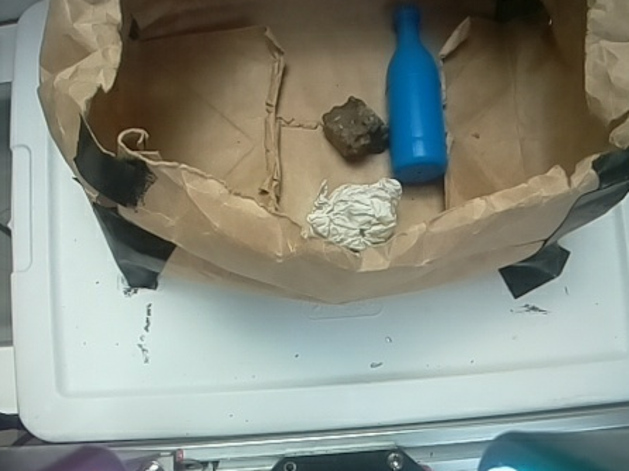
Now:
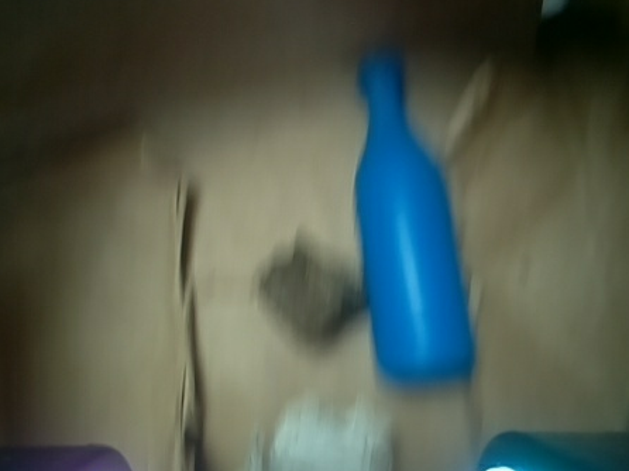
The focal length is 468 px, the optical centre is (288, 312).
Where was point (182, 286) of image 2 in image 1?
[275, 122]
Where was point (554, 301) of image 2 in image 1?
[491, 154]
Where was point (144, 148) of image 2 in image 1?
[258, 37]
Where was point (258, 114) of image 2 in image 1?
[331, 28]
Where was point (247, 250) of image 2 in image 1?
[317, 106]
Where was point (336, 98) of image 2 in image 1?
[378, 26]
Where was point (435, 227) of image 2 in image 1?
[431, 93]
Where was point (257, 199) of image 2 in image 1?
[326, 77]
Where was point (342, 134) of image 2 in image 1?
[380, 47]
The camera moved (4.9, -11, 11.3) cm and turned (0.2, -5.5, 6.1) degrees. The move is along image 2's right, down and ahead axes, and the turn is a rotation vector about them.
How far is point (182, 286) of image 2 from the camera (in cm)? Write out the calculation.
Same point in image 1: (275, 122)
Lens distortion: small
Without the rotation = (275, 122) rotated by (-0.2, 5.5, -6.1) degrees = (300, 124)
Shift in y = 124 - 286 = -162 px
Pixels from centre = 124 - 312 = -188 px
Depth = (focal length * move down - pixels from centre * move ahead) / shift = (468 * (-11) - (-188) * 11.3) / (-162) = (-5148 - (-2124.4)) / (-162) = -3023.6 / (-162) = 18.7 cm
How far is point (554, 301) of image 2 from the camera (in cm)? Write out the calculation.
Same point in image 1: (491, 154)
Lens distortion: too large to triangulate
Depth: about 16.5 cm
